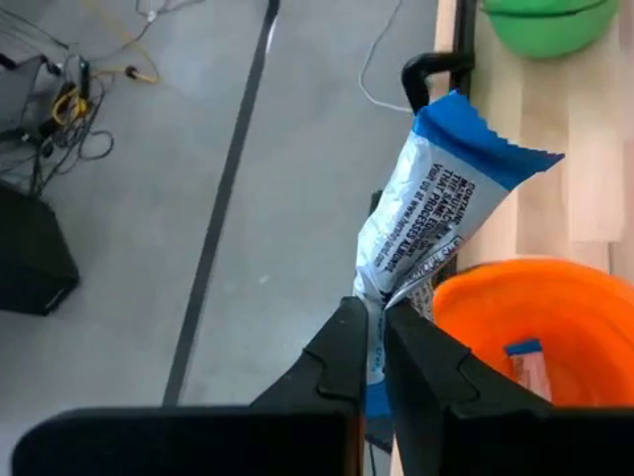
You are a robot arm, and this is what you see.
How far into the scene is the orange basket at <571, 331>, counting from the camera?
0.31 m

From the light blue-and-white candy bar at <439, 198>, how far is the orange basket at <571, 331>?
0.29 m

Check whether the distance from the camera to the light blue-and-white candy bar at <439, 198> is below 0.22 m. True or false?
True

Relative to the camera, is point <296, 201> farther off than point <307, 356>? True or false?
True

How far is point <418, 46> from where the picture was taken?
1.55 m

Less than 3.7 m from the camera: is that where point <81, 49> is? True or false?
True

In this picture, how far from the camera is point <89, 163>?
2.26 m

